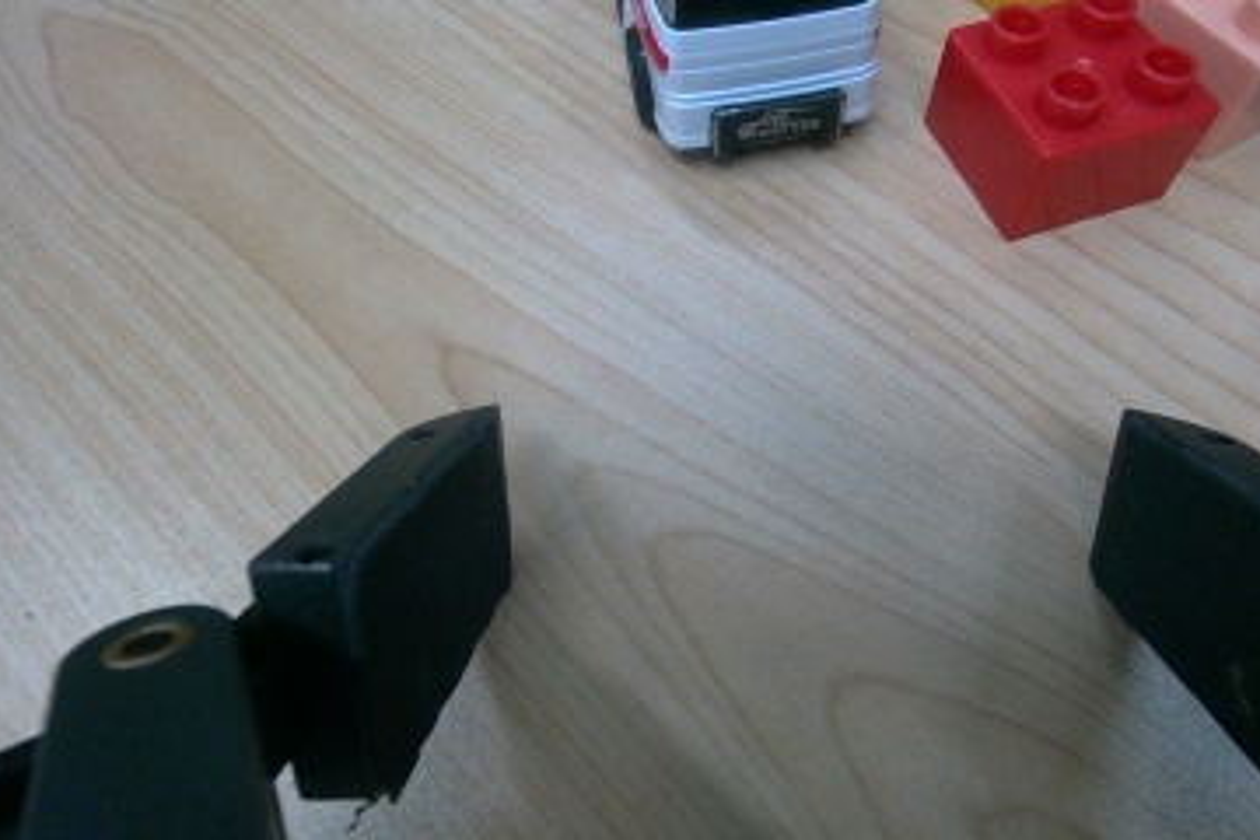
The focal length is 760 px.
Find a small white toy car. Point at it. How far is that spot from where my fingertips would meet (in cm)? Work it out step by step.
Where the fingertips would meet: at (787, 463), depth: about 11.2 cm
Small white toy car: at (750, 68), depth: about 12.1 cm
Forward = object depth - fingertip depth = 12.1 - 11.2 = 0.9 cm
Right of the fingertips: about -0.5 cm
Down from the fingertips: about -6.2 cm
Distance = sqrt(forward^2 + right^2 + down^2) = sqrt(0.9^2 + (-0.5)^2 + (-6.2)^2) = 6.3 cm
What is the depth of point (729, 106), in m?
0.12
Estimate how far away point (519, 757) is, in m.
0.09
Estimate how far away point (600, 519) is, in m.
0.10
